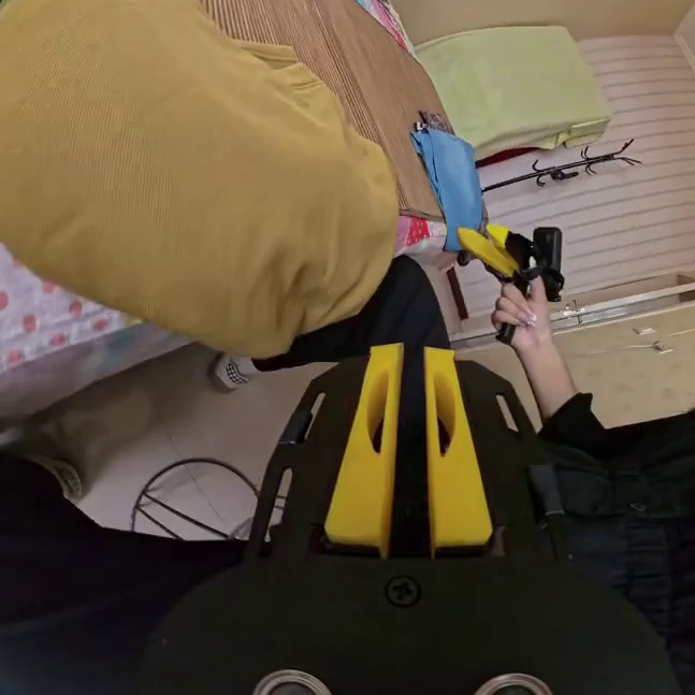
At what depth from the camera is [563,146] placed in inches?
61.44

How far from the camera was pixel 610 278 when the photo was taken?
1.73m

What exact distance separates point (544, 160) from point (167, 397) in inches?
102.12

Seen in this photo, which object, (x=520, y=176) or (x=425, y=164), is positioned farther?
(x=520, y=176)

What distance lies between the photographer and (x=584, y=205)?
166.1 cm

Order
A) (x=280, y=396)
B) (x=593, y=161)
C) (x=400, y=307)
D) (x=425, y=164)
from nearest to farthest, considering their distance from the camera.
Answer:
(x=400, y=307) → (x=425, y=164) → (x=280, y=396) → (x=593, y=161)

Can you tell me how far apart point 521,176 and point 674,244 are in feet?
4.51

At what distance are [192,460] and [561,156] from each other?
107.15 inches

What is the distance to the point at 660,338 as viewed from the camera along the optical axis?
866 millimetres

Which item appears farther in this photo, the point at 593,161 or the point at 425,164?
the point at 593,161

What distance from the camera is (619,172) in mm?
1417

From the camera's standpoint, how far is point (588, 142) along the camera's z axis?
143.7cm

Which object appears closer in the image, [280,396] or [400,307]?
[400,307]

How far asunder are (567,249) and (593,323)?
844mm

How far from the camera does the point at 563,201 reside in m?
1.74

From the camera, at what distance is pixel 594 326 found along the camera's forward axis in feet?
4.32

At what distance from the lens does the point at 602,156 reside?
1377 mm

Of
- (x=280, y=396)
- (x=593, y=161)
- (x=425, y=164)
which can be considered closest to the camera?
(x=425, y=164)

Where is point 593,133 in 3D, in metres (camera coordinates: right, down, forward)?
(1.643, -1.593, 1.363)

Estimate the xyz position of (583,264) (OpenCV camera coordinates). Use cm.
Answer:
(179.1, -67.3, 182.3)

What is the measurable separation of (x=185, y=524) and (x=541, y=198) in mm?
2709

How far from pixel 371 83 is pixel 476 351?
151.1cm

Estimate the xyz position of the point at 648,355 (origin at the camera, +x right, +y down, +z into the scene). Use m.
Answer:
(1.211, 0.024, 0.832)
